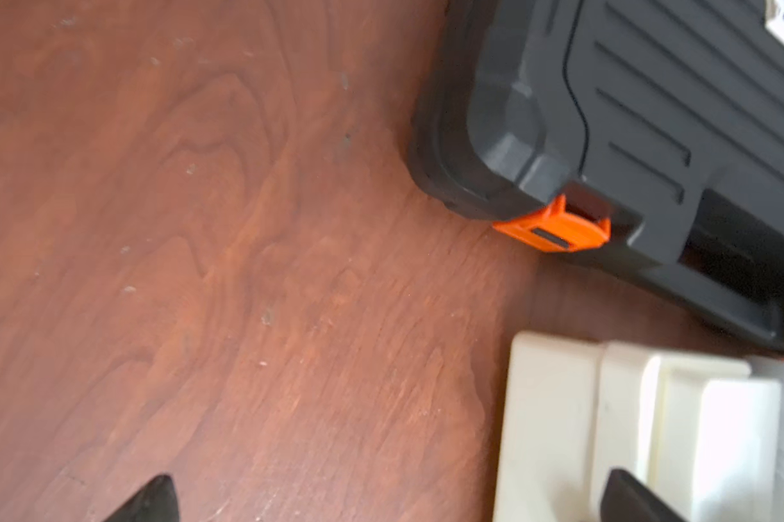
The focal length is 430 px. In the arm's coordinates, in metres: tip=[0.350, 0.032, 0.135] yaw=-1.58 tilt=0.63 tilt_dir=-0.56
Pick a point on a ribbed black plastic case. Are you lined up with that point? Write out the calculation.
Ribbed black plastic case: pixel (753, 111)
Where the gripper would land, going straight down: (304, 363)
Offset right in the picture ≈ 0.202 m
Offset up in the picture ≈ 0.114 m
Picture right, in the arm's axes = (cos(yaw), sin(yaw)) = (cos(-1.58), sin(-1.58)) = (-0.009, -1.000)
Picture up, in the arm's axes = (-sin(yaw), cos(yaw)) = (1.000, -0.009)
Move = offset right * picture right + offset up * picture up = 0.202 * (-0.009, -1.000) + 0.114 * (1.000, -0.009) = (0.112, -0.203) m
Target = tip + move = (0.350, 0.032) + (0.112, -0.203) = (0.462, -0.171) m
Length of the move = sqrt(0.112^2 + (-0.203)^2) = 0.232 m
Lined up (within 0.02 m)? 0.232 >= 0.02, so no
